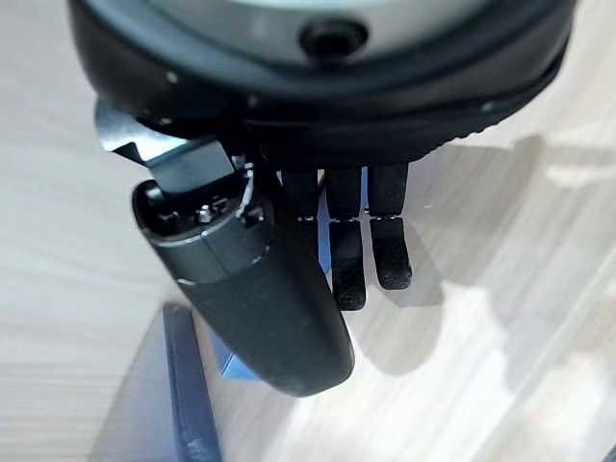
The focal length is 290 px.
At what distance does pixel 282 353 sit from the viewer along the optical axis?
2.83 inches

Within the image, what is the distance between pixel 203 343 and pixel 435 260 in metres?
0.288

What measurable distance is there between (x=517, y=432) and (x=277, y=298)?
12.5cm

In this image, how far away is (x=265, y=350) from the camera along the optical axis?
2.76 inches

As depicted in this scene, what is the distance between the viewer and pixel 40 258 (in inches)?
12.49

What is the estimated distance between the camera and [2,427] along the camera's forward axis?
1.181 feet

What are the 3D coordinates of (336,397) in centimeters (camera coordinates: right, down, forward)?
(1.8, 9.6, 17.8)

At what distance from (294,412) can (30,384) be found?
0.372 meters

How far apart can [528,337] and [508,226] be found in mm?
48

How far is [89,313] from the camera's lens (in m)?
0.356

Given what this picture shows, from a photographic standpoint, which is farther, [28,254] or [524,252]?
[28,254]

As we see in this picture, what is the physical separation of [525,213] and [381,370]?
0.106 metres

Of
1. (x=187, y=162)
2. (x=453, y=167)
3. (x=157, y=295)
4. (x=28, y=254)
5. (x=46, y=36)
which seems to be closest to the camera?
(x=187, y=162)

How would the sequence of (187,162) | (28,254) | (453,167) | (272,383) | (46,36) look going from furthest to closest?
(28,254), (46,36), (453,167), (272,383), (187,162)

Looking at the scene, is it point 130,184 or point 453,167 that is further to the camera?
point 130,184

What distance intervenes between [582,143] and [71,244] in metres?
0.429

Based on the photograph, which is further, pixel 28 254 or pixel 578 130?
pixel 28 254

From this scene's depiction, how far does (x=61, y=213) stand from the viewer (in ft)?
1.019

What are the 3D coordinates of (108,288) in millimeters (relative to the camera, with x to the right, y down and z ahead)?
(-240, 59, 355)

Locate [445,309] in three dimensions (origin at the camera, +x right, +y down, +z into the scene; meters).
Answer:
(0.069, 0.035, 0.146)

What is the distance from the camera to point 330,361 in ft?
0.260

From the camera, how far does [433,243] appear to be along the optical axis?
15.5 cm

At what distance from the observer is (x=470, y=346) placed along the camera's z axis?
0.135 metres
